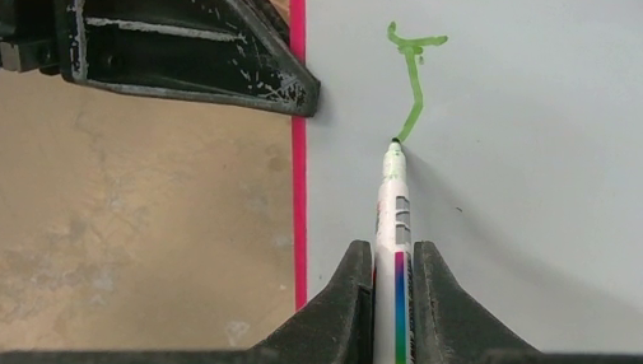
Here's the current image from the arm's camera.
- If I'm looking through this camera, how far away is the white marker at column 396, row 265? (in m) A rough figure will do.
- 0.12 m
- From this vantage point, how far off is the board at column 641, row 73? (in m) A rough figure will do.
- 0.16 m
- What's the z-distance of the short green stroke at column 413, row 78 from the camera? (in m) A rough figure will do.
- 0.19 m
- how far the board at column 641, row 73 from the short green stroke at column 413, row 78
(in m) A rough figure will do.
- 0.07 m
- Distance from camera to pixel column 549, row 339: does it exceed 0.4 m? (Y/N)
- N
